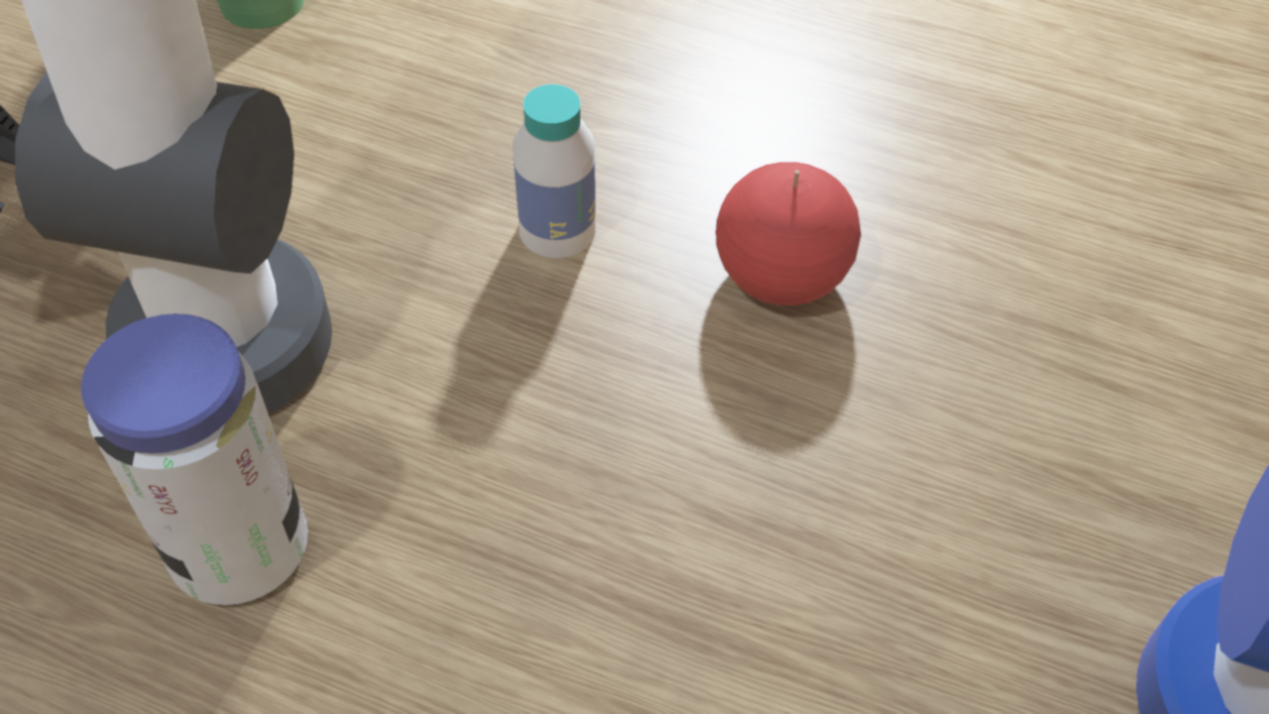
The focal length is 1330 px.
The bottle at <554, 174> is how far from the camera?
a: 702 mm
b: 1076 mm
a
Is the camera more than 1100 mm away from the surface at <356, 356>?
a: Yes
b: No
b
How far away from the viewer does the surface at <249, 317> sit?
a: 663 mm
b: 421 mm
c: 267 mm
a
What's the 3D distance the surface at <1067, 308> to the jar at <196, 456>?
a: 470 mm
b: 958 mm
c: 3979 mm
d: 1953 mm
a
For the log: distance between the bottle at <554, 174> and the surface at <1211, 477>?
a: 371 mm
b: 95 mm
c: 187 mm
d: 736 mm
a
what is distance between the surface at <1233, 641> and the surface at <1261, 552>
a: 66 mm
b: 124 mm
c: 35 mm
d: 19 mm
c
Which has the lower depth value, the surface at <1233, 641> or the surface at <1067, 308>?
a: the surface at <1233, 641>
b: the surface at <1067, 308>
a
